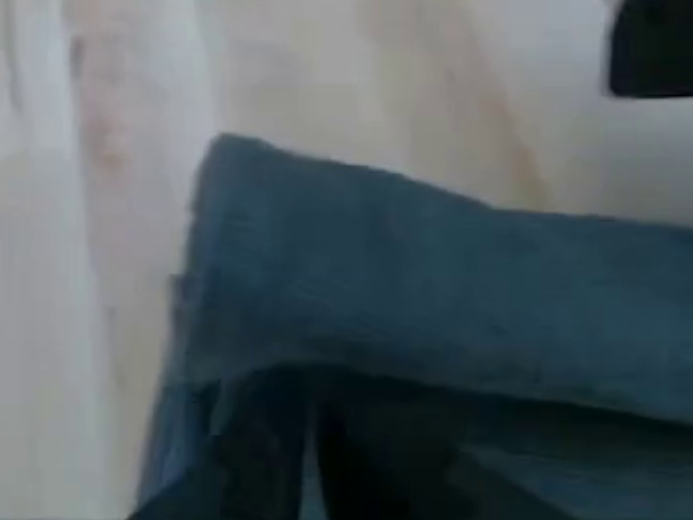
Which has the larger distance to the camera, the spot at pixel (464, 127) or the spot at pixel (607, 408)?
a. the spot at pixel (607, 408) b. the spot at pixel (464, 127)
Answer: b.
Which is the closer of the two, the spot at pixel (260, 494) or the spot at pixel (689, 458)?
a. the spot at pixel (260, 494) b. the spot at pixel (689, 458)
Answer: a.
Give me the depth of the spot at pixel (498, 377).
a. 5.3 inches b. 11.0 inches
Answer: a.
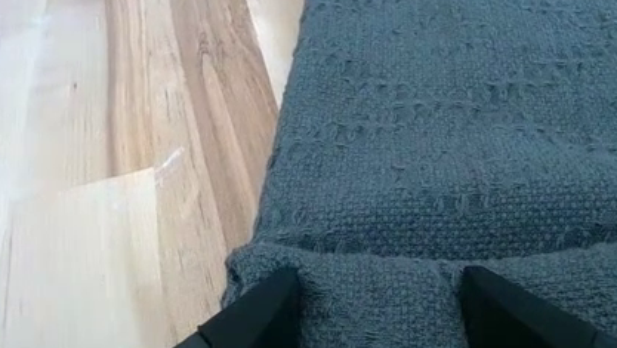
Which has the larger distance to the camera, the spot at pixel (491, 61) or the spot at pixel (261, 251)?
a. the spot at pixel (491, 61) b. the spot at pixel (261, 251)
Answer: a.
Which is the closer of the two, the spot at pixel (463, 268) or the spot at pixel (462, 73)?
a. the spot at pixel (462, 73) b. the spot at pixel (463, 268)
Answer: b.
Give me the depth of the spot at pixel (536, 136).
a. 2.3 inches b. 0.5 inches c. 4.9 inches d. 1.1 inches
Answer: c.
